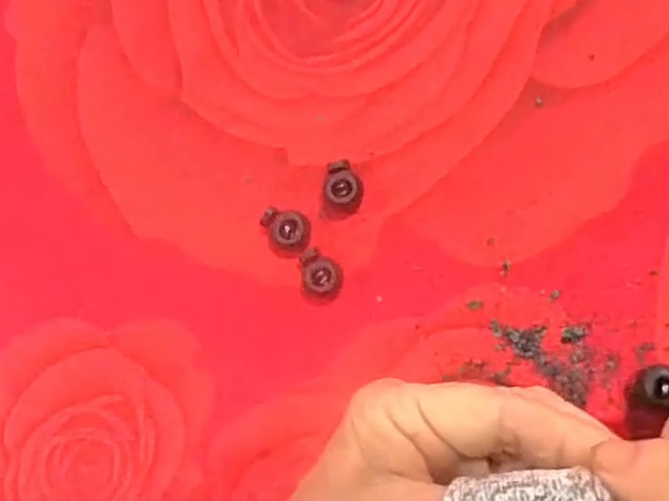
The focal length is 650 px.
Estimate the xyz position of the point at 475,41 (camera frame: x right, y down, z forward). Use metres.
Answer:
(0.055, -0.082, 0.251)

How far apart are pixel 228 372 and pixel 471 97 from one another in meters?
0.144

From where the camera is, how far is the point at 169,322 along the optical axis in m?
0.258

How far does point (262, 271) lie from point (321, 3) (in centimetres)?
11.0

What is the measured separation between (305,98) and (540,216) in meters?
0.103

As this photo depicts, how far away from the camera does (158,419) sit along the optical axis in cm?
25.5

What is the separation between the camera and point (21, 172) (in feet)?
0.871

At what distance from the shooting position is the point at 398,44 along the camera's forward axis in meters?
0.254

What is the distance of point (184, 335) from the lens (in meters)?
0.257

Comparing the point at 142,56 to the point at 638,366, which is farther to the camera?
the point at 142,56

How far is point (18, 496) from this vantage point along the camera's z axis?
0.258 m

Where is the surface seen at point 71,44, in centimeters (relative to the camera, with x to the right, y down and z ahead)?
(-10.9, -8.6, 26.8)

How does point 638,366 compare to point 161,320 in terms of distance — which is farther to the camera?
point 161,320

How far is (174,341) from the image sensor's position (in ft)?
0.844

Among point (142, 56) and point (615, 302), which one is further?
point (142, 56)

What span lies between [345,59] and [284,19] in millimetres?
30

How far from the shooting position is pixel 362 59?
0.256m

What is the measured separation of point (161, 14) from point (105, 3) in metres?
0.025

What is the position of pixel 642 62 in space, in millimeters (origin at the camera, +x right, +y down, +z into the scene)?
(116, -71, 241)

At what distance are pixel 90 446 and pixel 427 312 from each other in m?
0.143

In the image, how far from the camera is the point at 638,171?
0.238 meters
